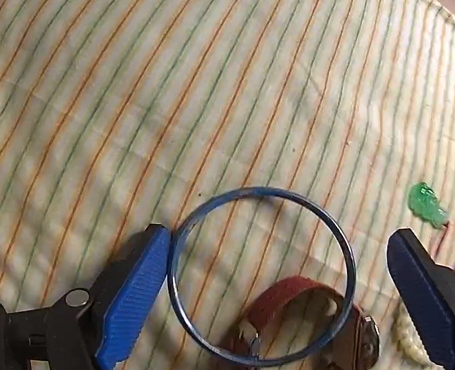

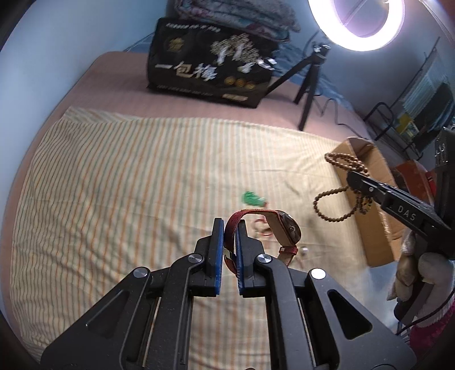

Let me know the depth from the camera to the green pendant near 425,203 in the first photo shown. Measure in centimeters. 16.0
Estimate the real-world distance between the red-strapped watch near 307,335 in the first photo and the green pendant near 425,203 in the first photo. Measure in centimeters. 9.5
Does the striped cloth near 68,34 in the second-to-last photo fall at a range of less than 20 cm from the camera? Yep
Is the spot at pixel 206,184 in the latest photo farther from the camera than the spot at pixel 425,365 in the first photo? Yep
